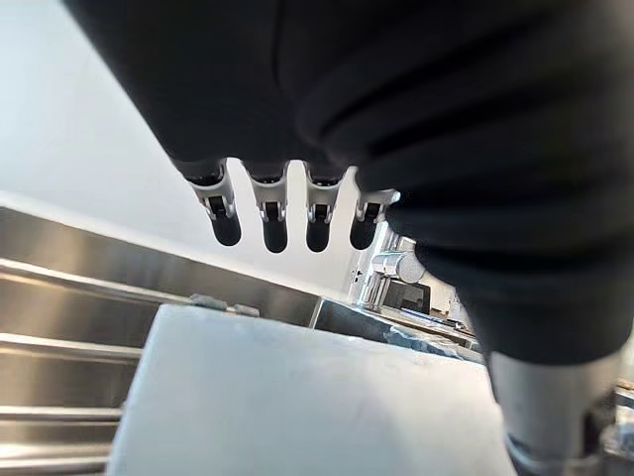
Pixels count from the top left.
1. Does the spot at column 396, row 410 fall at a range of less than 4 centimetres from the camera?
No.
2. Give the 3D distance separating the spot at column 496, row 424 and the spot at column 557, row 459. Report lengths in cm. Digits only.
1.6
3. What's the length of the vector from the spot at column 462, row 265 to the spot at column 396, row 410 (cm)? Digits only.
4.4
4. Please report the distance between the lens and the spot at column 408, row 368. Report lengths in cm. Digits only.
8.9
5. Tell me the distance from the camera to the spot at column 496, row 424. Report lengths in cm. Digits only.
8.6
